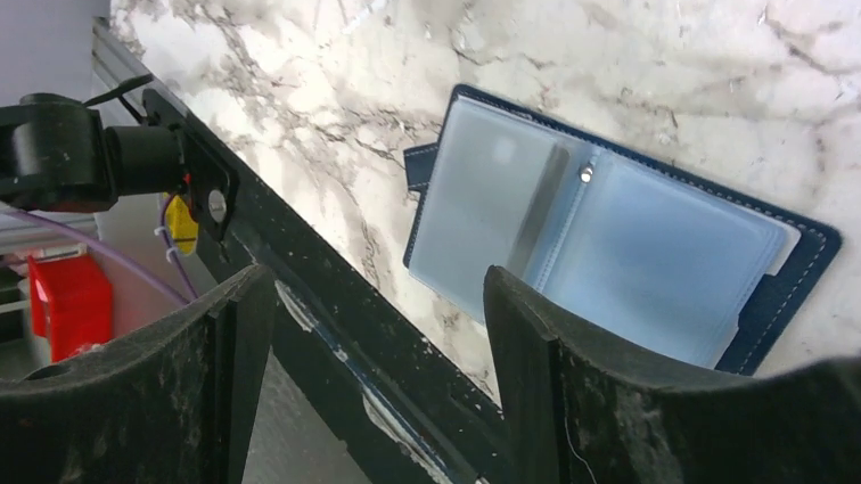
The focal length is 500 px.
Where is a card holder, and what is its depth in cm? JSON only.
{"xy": [655, 253], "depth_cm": 17.6}
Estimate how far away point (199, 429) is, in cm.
9.3
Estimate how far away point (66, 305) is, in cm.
66.5
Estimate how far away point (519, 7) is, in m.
0.213
